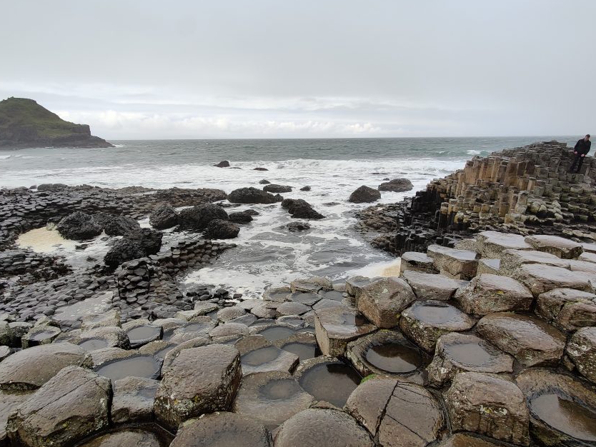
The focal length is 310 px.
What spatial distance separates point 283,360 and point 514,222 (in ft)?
33.0

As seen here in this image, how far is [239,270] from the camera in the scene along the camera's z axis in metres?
10.3

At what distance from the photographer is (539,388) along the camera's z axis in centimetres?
240

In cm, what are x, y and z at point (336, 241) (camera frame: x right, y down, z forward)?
(165, 78, 1301)

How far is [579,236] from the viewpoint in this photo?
8.88 meters

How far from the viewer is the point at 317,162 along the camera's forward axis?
42462 mm

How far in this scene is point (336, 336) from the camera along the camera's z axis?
3.48 meters

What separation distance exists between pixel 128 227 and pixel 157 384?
1246 centimetres

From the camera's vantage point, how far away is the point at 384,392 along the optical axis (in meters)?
2.54

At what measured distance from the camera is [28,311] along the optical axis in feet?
25.7

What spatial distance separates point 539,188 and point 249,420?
13829mm

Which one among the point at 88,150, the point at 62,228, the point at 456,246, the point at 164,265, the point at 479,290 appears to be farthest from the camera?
the point at 88,150

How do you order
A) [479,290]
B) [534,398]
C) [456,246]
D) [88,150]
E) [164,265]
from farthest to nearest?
[88,150] > [164,265] > [456,246] > [479,290] > [534,398]

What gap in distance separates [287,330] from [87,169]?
41560mm

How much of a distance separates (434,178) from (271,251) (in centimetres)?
2260

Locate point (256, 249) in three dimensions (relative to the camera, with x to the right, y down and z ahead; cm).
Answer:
(-155, 103, 1216)

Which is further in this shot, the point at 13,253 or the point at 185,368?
the point at 13,253

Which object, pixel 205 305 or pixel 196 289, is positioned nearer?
pixel 205 305

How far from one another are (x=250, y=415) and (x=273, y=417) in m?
0.19

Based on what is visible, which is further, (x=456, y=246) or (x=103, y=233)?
(x=103, y=233)

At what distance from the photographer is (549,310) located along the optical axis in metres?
3.02

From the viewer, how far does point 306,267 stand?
411 inches

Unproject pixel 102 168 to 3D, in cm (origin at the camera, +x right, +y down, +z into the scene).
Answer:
(-2350, -659, 3940)
